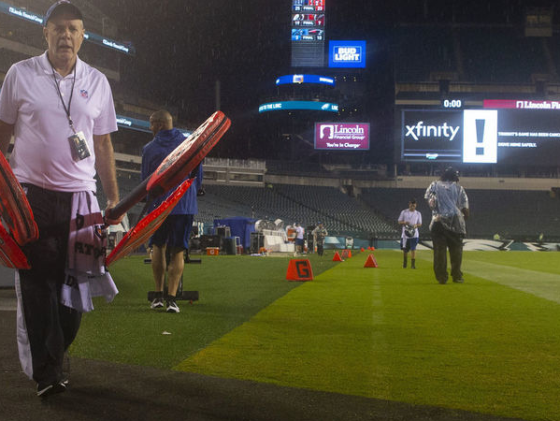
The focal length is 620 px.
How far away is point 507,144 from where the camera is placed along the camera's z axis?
48252 millimetres

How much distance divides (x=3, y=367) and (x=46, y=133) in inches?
64.6

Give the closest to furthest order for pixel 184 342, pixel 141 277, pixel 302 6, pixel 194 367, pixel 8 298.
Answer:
pixel 194 367 → pixel 184 342 → pixel 8 298 → pixel 141 277 → pixel 302 6

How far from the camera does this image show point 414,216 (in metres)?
17.6

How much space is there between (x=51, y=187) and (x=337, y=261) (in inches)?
768

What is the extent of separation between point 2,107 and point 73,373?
1.61 m

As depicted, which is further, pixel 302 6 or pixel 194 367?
pixel 302 6

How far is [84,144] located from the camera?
10.8 feet

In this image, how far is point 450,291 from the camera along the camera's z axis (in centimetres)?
1017

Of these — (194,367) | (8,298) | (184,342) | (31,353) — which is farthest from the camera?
(8,298)

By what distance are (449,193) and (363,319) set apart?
228 inches

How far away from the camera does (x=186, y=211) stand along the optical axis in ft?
20.7

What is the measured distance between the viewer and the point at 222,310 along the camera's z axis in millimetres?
7152

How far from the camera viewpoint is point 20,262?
306cm

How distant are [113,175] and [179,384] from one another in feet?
4.24

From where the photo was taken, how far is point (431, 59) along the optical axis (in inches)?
2315

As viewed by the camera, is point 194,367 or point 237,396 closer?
point 237,396

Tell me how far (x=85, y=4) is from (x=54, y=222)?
200 ft

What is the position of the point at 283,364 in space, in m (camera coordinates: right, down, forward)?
(0.03, 1.04, 4.18)

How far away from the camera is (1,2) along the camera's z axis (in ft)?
148

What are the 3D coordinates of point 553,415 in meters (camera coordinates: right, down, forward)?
(1.33, 1.00, 3.00)

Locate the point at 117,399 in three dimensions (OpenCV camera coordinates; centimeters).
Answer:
(-82, 96, 312)

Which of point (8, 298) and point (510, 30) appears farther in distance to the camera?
point (510, 30)
